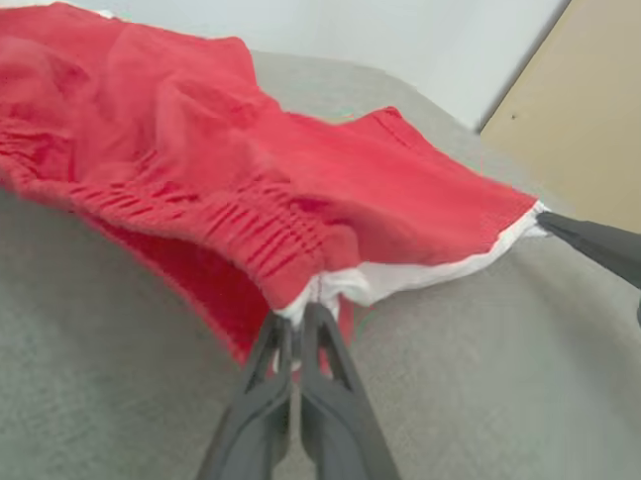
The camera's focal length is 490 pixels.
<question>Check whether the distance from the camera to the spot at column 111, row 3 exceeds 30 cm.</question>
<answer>Yes</answer>
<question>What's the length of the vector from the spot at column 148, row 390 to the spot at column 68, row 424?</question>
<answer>2.9 cm</answer>
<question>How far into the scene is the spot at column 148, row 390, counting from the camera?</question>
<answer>16.4 cm</answer>
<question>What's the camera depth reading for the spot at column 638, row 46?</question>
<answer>109.2 cm</answer>
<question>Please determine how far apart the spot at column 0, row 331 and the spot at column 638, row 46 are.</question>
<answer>129.5 cm</answer>
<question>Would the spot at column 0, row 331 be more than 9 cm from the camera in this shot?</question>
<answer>Yes</answer>
